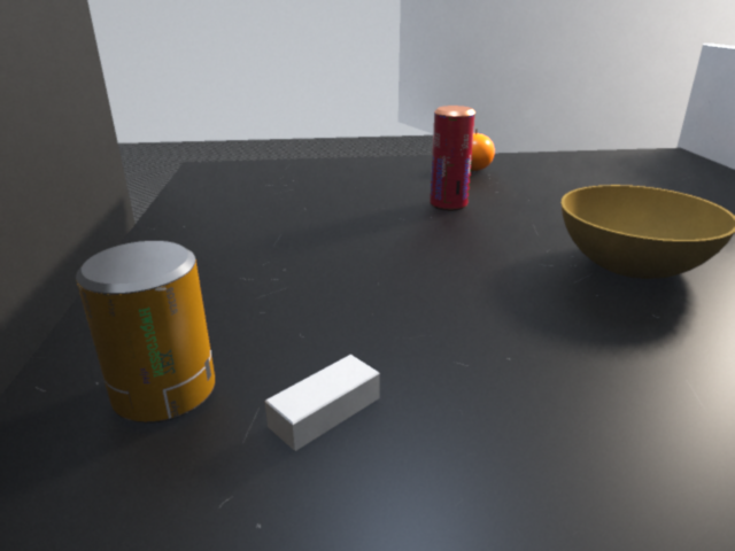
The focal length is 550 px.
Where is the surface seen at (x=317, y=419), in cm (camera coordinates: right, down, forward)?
(-3.3, 9.5, 36.0)

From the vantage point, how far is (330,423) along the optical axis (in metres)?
0.371

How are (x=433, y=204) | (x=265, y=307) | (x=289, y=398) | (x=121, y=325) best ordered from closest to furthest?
(x=121, y=325)
(x=289, y=398)
(x=265, y=307)
(x=433, y=204)

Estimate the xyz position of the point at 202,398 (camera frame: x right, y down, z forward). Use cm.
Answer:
(-11.9, 8.9, 39.3)

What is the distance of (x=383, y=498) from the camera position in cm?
32.2

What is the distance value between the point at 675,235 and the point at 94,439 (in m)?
0.610

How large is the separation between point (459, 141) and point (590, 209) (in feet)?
0.606

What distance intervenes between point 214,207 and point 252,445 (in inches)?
19.15

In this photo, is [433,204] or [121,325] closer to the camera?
[121,325]

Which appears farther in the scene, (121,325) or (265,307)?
(265,307)

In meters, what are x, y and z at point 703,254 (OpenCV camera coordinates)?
(0.318, -0.020, 0.516)

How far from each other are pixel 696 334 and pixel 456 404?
9.49 inches

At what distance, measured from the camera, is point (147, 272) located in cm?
34.5

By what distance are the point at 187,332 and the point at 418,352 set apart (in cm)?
18.8

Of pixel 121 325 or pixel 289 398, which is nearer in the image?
pixel 121 325

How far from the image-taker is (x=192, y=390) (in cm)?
38.2

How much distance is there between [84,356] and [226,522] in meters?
0.225

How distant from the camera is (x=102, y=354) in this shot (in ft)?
1.173

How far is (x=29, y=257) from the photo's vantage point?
0.665m

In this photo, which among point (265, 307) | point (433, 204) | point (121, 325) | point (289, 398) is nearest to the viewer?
point (121, 325)

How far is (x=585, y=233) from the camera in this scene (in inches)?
21.67

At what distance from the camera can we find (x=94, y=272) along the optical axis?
1.132ft

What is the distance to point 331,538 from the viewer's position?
299 millimetres
